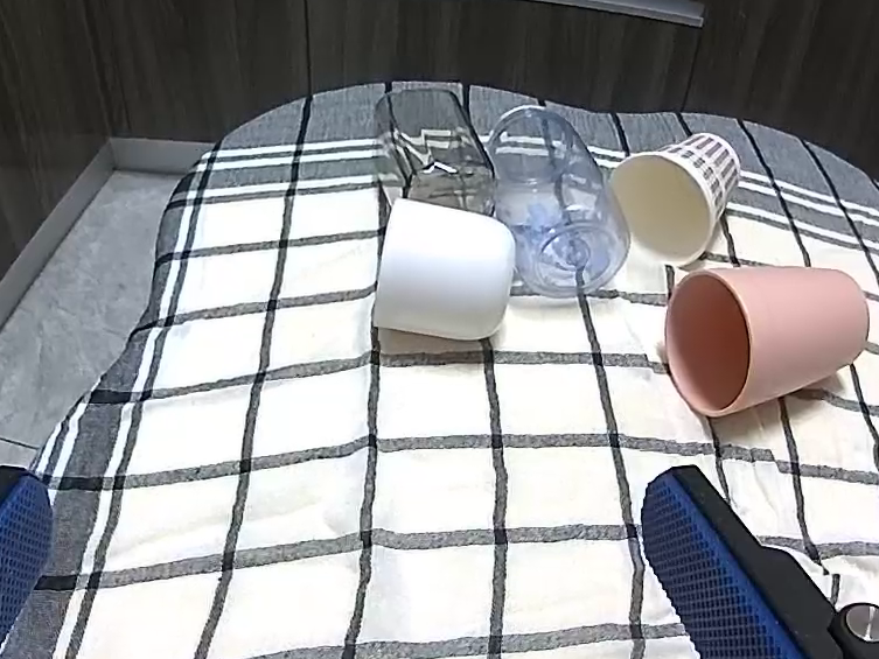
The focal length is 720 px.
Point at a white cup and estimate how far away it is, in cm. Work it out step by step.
Location: (448, 264)
Edges: (381, 261), (512, 282)
Span in pixels = sqrt((512 - 381)^2 + (282 - 261)^2) = 133 px
True span: about 6.4 cm
Depth = focal length * true span / span in pixels = 720 * 6.4 / 133 = 34.6 cm
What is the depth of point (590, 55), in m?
0.970
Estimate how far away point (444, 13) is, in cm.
97.7
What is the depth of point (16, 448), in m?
0.868
